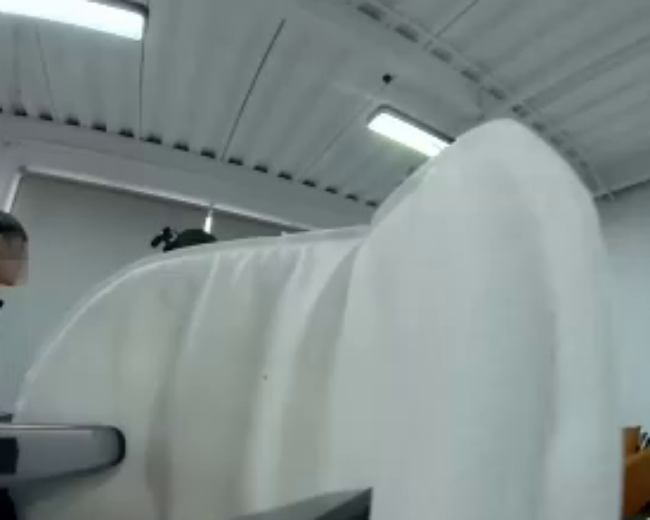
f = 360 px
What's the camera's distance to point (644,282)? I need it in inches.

83.9 inches, roughly.

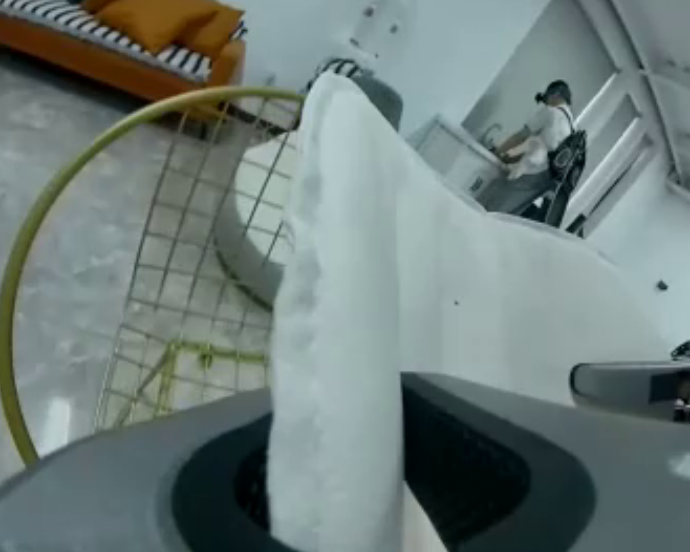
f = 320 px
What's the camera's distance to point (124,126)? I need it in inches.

9.5 inches, roughly.

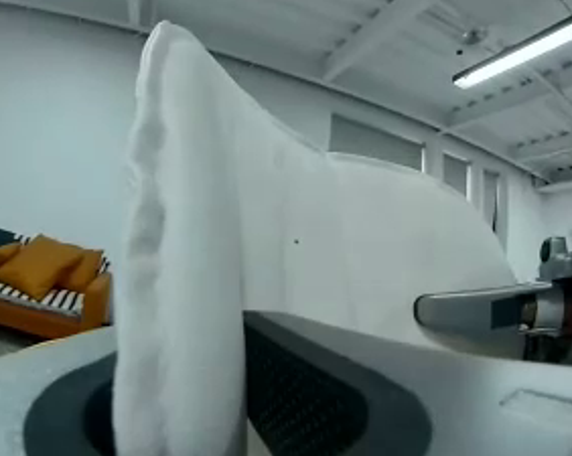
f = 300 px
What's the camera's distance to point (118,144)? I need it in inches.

90.8 inches, roughly.

